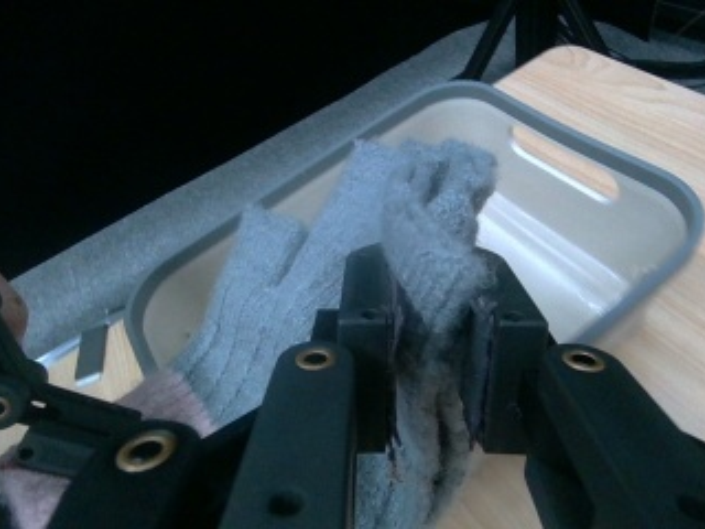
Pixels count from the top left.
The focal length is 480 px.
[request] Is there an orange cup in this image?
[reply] nope
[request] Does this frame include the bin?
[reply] yep
